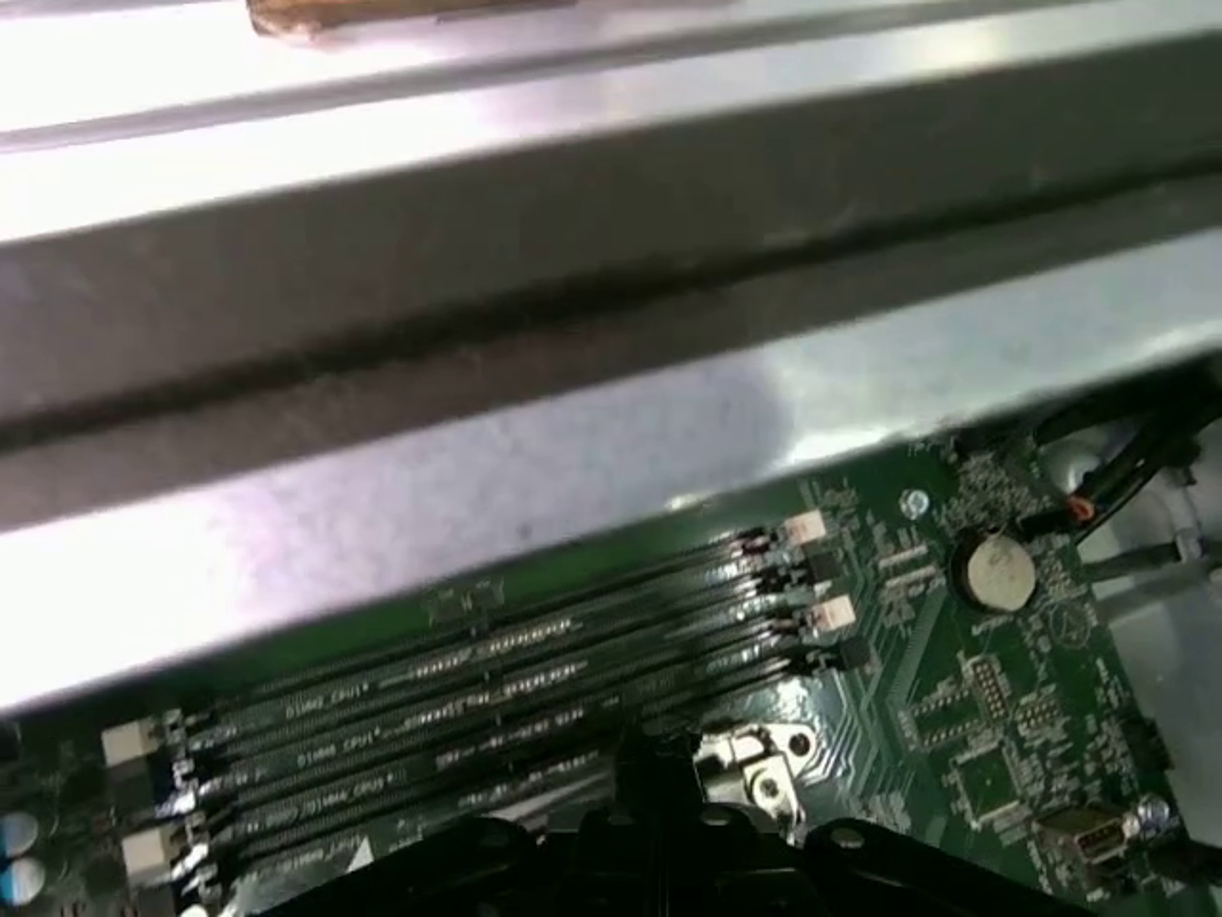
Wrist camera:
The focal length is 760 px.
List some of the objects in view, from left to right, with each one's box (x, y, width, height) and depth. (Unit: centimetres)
green circuit board: [0, 441, 1216, 476]; 19.4 cm
silver metal bar: [0, 229, 1222, 480]; 3.0 cm
silver metal bracket: [695, 724, 122, 117]; 17.8 cm
black cable: [1071, 395, 151, 148]; 22.5 cm

